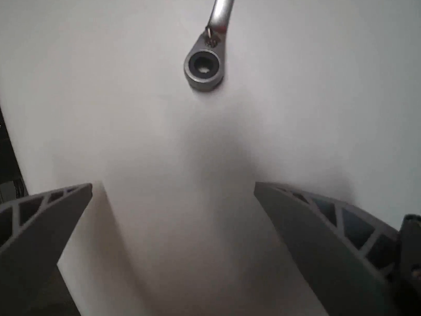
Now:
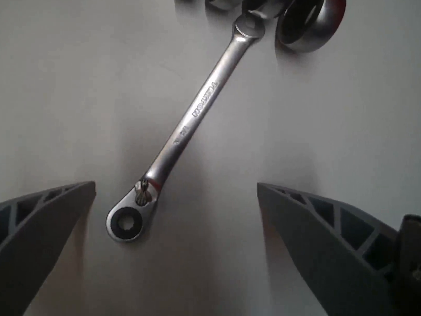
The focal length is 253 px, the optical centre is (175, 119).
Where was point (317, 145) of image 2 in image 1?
out of view
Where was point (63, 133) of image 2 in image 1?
[122, 22]
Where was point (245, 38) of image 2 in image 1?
out of view
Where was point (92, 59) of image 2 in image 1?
out of view
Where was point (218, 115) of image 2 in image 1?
out of view
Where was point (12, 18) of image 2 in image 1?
out of view
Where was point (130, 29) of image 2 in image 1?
out of view
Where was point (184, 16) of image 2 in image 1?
out of view
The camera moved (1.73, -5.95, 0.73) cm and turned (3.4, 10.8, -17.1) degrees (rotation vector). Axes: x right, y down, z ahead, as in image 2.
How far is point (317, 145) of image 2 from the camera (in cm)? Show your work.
Same point in image 1: out of view, so can't triangulate
Depth ≈ 12.2 cm
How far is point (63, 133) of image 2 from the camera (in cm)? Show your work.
Same point in image 1: (122, 22)
Lens distortion: small
Without the rotation = (122, 22) rotated by (-3.4, -10.8, 17.1) degrees = (102, 16)
Parallax in y = 16 - 133 = -117 px
Pixels from centre = 16 - 119 = -103 px
Depth = (focal length * move down - pixels from centre * move ahead) / parallax = (253 * (-5.95) - (-103) * 0.73) / (-117) = (-1505.35 - (-75.19)) / (-117) = -1430.16 / (-117) = 12.2 cm
